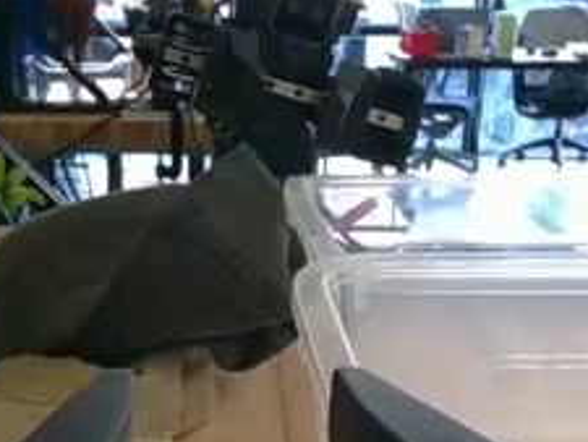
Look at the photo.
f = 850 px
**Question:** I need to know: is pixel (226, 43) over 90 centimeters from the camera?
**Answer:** nope

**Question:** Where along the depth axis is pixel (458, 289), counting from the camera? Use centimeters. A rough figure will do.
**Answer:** 33

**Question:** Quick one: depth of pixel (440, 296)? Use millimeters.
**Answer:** 334

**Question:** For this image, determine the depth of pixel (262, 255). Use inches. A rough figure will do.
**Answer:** 18

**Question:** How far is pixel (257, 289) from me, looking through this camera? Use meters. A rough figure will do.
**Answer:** 0.46

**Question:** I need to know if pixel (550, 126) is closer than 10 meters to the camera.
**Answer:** yep

